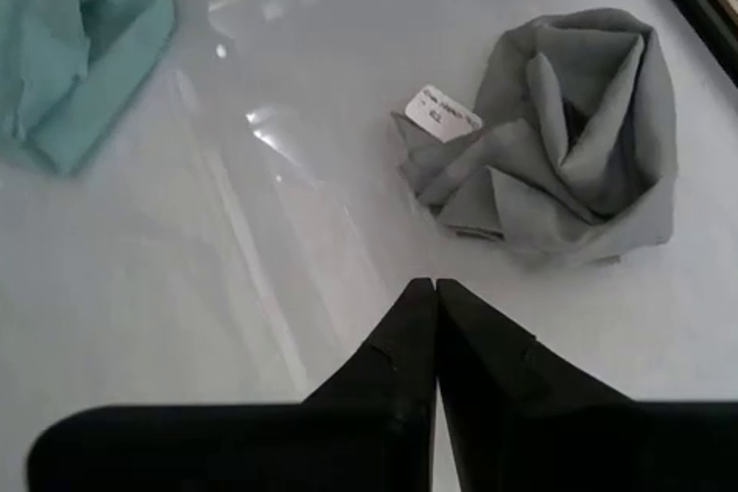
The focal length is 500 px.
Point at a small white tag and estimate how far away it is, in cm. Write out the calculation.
Pixel: (435, 111)
Opposite edges: (414, 98), (467, 133)
Apparent span = √((467 − 414)² + (133 − 98)²) = 64 px
Real span ≈ 4.6 cm
Depth = focal length × real span / apparent span = 500 × 4.6 / 64 = 35.9 cm
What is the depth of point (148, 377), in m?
0.332
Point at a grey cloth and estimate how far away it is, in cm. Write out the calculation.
Pixel: (553, 182)
Opposite edges: (407, 161), (675, 123)
Apparent span = √((675 − 407)² + (161 − 123)²) = 271 px
Real span ≈ 16.1 cm
Depth = focal length × real span / apparent span = 500 × 16.1 / 271 = 29.7 cm
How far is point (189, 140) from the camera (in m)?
0.380
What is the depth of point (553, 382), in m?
0.063
